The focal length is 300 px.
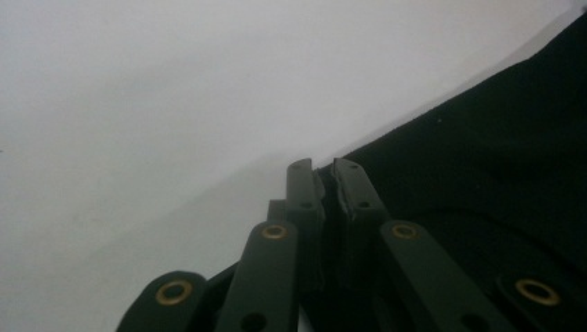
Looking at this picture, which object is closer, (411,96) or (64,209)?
(64,209)

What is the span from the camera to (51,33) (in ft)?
0.397

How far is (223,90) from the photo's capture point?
12.8cm

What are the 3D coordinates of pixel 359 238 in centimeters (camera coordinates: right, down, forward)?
(1.7, 1.9, 7.7)

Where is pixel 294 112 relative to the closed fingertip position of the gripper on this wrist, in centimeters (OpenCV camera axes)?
(-1.0, -3.0, 2.0)

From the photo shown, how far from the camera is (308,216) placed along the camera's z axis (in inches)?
3.09

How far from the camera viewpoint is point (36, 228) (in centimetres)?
8.8

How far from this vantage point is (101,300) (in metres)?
0.084

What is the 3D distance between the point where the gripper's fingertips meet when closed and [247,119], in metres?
0.041

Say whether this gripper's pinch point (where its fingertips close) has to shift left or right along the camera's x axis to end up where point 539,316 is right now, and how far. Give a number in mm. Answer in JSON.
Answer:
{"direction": "right", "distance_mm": 30}

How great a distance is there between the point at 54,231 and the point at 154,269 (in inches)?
1.23

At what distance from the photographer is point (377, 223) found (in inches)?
3.02

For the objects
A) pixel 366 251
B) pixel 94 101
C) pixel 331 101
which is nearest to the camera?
pixel 366 251

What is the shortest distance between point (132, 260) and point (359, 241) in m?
0.068

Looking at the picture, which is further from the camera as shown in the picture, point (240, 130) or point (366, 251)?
point (240, 130)

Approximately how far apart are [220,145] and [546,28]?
27.3cm

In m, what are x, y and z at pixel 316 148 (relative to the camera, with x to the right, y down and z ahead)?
(0.010, -0.007, 0.125)

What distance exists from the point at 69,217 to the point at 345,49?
5.63 inches

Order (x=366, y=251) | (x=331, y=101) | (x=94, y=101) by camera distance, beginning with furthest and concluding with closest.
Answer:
1. (x=331, y=101)
2. (x=94, y=101)
3. (x=366, y=251)

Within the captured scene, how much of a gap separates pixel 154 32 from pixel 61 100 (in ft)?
0.163

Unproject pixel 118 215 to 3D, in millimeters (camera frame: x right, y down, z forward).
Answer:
(-56, 16, 95)

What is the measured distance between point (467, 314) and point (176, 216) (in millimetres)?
85

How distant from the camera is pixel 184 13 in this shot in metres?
0.145

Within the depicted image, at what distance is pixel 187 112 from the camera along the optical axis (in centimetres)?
11.9

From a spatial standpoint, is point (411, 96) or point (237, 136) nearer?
point (237, 136)

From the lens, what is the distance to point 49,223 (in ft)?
0.293

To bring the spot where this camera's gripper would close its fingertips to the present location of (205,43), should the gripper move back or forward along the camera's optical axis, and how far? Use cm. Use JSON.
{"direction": "forward", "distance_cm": 2.6}
